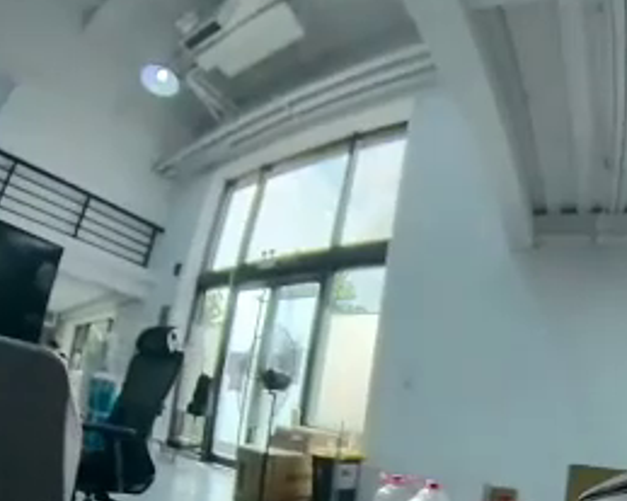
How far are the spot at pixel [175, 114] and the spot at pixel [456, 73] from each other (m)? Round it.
6.16 m.
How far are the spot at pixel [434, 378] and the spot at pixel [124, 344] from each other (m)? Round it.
5.02 m.
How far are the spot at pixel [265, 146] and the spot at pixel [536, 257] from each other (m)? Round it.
4.22 m.
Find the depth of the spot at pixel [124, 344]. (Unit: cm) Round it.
568 cm.
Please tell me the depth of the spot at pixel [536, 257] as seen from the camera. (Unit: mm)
2658 mm.
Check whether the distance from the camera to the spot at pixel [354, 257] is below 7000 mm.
Yes.
